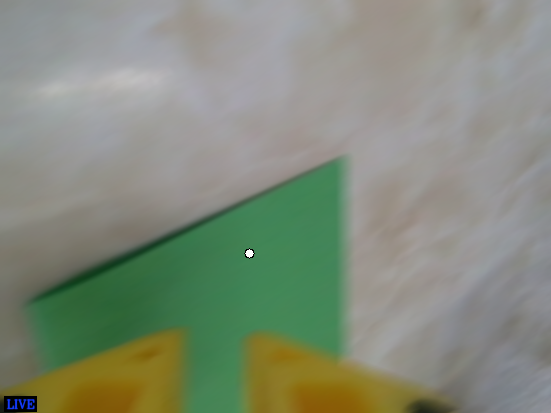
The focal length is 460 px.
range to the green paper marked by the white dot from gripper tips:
0.04 m
